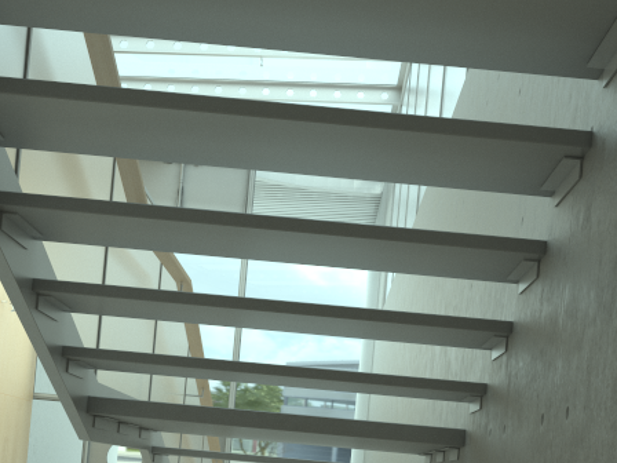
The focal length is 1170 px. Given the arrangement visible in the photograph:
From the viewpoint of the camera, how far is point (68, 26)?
9.29 ft

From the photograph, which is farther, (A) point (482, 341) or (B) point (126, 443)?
(B) point (126, 443)

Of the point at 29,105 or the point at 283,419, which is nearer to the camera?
the point at 29,105

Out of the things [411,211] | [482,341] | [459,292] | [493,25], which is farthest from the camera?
[411,211]

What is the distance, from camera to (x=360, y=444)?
545cm

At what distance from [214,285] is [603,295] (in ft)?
47.2

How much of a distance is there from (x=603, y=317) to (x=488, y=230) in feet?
7.12

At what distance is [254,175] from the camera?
1700 cm

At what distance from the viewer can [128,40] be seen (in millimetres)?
13830

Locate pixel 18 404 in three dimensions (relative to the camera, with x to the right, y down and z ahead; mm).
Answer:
(-3887, 2316, 15640)

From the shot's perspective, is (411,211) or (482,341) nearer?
(482,341)

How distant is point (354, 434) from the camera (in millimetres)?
4602

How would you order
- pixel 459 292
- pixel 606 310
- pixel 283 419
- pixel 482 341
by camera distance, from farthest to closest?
pixel 459 292
pixel 283 419
pixel 482 341
pixel 606 310

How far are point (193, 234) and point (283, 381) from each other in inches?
43.0

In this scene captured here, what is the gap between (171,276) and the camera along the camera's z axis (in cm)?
635

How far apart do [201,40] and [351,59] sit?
11.1 meters

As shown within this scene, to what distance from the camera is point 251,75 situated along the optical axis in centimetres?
1521

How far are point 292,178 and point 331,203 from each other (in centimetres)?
65

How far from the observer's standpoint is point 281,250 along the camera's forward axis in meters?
3.53

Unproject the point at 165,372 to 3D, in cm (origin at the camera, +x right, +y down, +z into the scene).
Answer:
(-54, 54, 447)

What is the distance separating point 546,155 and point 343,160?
1.73 feet

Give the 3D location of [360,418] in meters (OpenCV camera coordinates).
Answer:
(0.73, 2.62, 16.29)

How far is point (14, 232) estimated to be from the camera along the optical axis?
3483mm
